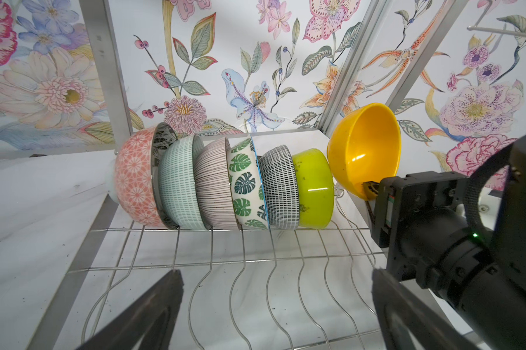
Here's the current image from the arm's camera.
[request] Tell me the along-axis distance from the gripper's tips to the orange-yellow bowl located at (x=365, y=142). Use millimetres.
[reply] 206 mm forward.
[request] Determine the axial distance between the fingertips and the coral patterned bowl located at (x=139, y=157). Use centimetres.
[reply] The coral patterned bowl located at (x=139, y=157) is 10.8 cm ahead.
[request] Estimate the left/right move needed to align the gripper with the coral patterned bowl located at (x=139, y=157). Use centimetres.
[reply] Roughly 12.6 cm to the left for the coral patterned bowl located at (x=139, y=157).
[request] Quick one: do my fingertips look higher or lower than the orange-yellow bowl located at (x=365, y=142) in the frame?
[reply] The fingertips are lower in the frame.
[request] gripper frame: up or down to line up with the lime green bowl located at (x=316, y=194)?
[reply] In the gripper's frame, pointing straight at the lime green bowl located at (x=316, y=194) requires the gripper to move down.
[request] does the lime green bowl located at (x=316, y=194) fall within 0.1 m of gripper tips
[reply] no
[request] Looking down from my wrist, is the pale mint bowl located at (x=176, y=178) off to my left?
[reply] yes
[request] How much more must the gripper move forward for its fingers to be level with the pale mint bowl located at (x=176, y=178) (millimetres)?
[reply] It's 111 mm.
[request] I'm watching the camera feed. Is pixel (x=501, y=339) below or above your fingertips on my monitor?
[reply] In the photo, pixel (x=501, y=339) is below the fingertips.
